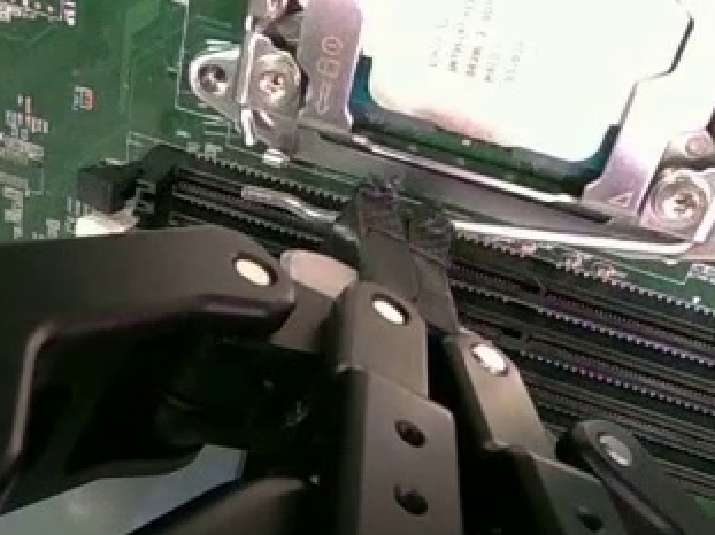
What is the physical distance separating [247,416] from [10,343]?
37mm

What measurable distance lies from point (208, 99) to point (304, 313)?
6.4 cm

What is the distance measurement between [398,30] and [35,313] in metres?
0.082

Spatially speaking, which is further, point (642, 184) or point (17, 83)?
point (17, 83)

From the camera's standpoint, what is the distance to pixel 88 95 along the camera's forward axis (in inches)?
6.76

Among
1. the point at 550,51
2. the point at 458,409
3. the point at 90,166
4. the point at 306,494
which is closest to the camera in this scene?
the point at 306,494

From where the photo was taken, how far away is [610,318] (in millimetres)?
167

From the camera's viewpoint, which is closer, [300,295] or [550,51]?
[300,295]

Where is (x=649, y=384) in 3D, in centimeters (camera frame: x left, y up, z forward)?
(-5.4, -2.2, 17.1)

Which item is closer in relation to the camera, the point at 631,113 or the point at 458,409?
the point at 458,409

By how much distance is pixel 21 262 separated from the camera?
90 mm

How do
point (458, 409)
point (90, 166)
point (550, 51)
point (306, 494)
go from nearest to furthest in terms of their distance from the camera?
point (306, 494)
point (458, 409)
point (550, 51)
point (90, 166)

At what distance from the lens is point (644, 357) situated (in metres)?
0.169

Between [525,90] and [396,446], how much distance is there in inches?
2.94

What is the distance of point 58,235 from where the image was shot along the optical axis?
19.3 centimetres

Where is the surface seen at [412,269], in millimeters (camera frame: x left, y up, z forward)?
(-8, 0, 138)

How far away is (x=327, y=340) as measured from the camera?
11.2 cm

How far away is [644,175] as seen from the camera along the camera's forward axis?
0.149 metres

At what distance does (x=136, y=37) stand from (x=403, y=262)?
6.7 cm

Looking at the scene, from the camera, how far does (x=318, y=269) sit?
129mm

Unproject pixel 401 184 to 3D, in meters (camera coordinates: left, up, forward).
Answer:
(-0.008, 0.014, 0.162)

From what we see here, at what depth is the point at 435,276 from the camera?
0.459ft
